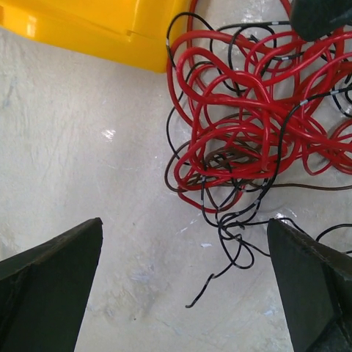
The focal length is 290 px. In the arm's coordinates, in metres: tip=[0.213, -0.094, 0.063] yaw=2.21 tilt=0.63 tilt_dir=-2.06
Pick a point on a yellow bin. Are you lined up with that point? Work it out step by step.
Yellow bin: pixel (70, 25)
Where the gripper would land if it went straight down: (202, 201)
Gap right in the picture ≈ -0.041 m
Gap up in the picture ≈ 0.092 m
Picture right, in the arm's axes = (cos(yaw), sin(yaw)) = (cos(2.21), sin(2.21)) = (-0.597, 0.803)
Picture up, in the arm's axes = (-sin(yaw), cos(yaw)) = (-0.803, -0.597)
Move = gap right × picture right + gap up × picture up = -0.041 × (-0.597, 0.803) + 0.092 × (-0.803, -0.597) = (-0.049, -0.088) m
Target = tip + move = (0.213, -0.094) + (-0.049, -0.088) = (0.164, -0.182) m
Distance to move = √((-0.049)² + (-0.088)²) = 0.101 m
Lined up (within 0.02 m)? 0.101 ≥ 0.02, so no
